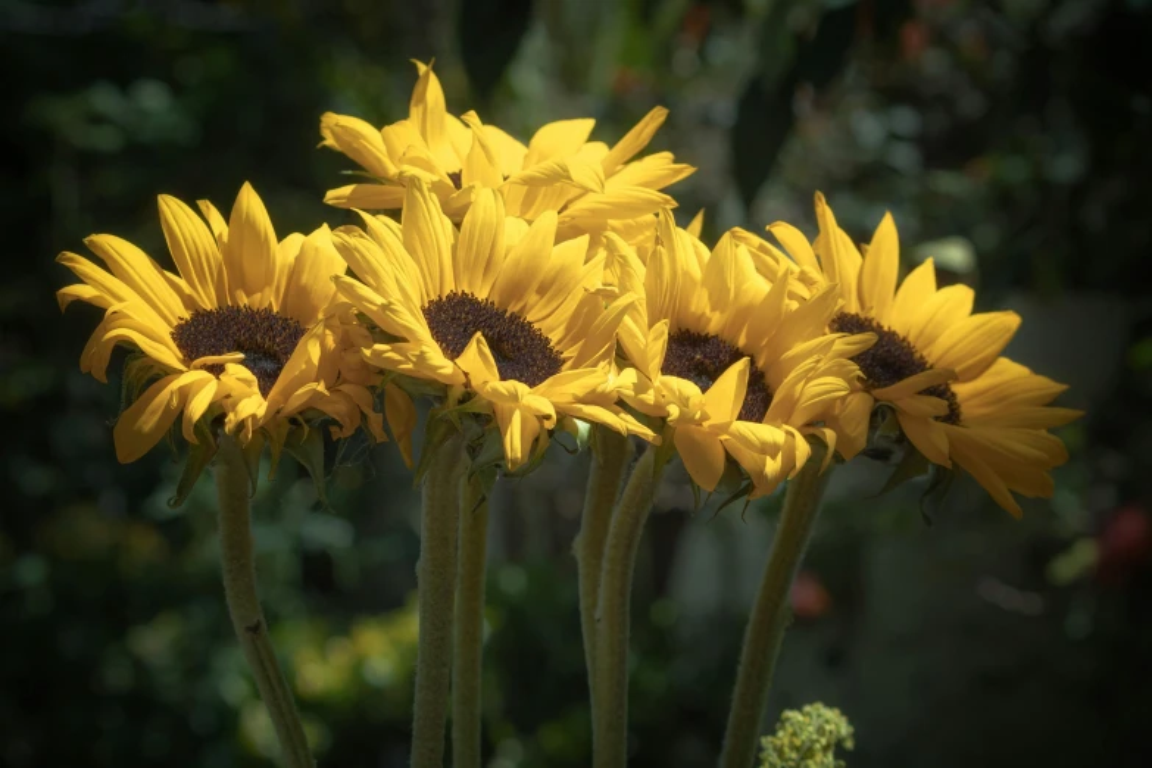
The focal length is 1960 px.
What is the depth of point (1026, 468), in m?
0.782
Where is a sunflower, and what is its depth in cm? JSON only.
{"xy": [506, 165], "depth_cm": 83.9}
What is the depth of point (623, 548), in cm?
76.2
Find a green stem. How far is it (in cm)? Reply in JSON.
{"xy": [437, 601], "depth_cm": 72.6}
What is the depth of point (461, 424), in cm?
69.2
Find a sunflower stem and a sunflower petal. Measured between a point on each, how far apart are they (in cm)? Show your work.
Sunflower stem: at (250, 602), depth ≈ 74.2 cm
Sunflower petal: at (250, 250), depth ≈ 76.6 cm
Gap in the image plane ≈ 13.5 cm
Depth gap = 76.6 - 74.2 = 2.4 cm
Straight-line distance = √(gap in the image plane² + depth gap²) = √(13.5² + 2.4²) = 13.7 cm
